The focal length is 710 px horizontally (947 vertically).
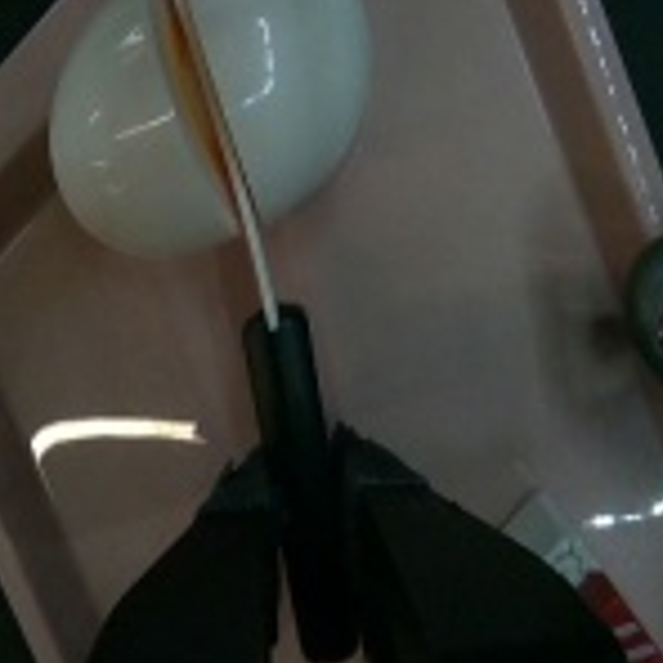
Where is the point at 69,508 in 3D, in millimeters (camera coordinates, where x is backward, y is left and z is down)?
(-151, 58, 29)

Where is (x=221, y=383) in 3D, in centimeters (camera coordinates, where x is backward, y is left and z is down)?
(-14.7, 2.3, 0.8)

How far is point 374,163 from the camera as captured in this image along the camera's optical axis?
14.3 centimetres

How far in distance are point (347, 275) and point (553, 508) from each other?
55 mm

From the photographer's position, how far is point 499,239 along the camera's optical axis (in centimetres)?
14.2

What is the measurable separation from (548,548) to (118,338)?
0.094 m

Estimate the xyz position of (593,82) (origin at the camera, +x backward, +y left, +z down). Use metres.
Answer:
(-0.134, -0.047, -0.034)

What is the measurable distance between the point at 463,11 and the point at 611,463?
72 millimetres

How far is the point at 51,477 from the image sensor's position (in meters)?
0.151

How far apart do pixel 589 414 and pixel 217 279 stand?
0.077 m

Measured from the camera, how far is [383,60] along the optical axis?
14.1cm

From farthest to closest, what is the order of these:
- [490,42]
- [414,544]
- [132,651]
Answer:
[490,42] → [414,544] → [132,651]

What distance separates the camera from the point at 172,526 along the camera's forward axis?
0.150 m

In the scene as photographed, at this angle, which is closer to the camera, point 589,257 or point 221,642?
point 221,642

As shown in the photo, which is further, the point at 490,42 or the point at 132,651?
the point at 490,42

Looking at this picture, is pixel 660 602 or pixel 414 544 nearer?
pixel 414 544

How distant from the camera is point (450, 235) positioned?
14.3 centimetres

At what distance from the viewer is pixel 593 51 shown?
133mm

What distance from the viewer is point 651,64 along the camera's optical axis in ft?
0.458

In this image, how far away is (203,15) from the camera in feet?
0.372

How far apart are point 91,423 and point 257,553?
0.067 m

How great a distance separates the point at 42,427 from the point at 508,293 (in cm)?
10.1

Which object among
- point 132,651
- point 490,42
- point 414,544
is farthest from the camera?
point 490,42
